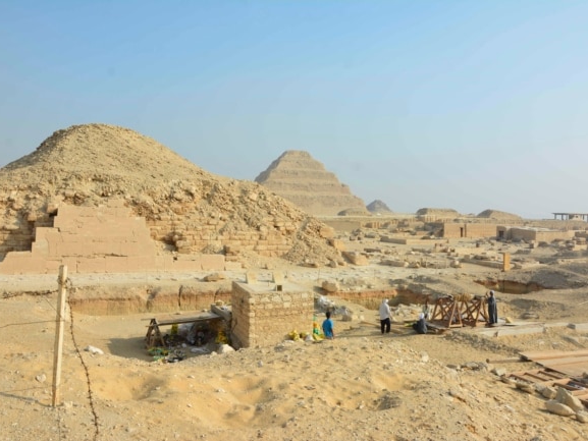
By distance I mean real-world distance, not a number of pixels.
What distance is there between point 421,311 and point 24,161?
1741 cm

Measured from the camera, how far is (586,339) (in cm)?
1040

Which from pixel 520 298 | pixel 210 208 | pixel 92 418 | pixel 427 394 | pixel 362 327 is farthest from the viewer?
pixel 210 208

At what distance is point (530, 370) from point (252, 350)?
4.55 m

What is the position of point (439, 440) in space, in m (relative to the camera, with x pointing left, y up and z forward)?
(-1.33, -2.01, 4.69)

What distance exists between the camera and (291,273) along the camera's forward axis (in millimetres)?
17141

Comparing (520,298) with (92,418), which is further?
(520,298)

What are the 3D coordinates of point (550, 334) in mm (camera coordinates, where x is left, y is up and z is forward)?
(-5315, -2364, 10634)

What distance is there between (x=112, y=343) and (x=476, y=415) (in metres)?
7.43

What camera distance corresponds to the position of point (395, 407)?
17.5 feet

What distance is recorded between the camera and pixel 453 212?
7634 centimetres

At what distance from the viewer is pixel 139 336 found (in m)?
11.0

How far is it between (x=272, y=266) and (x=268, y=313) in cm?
906

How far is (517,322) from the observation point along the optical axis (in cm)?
1202

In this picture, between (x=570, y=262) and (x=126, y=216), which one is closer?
(x=126, y=216)

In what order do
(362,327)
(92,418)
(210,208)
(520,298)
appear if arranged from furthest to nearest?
(210,208) > (520,298) > (362,327) > (92,418)

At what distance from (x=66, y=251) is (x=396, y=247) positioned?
61.2ft

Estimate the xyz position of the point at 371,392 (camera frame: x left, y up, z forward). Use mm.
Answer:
(-890, -1981, 5887)

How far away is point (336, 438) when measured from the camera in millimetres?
4617

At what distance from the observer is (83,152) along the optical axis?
2047 cm

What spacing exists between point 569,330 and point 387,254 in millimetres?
14438

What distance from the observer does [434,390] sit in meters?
5.86

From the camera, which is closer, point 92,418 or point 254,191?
point 92,418
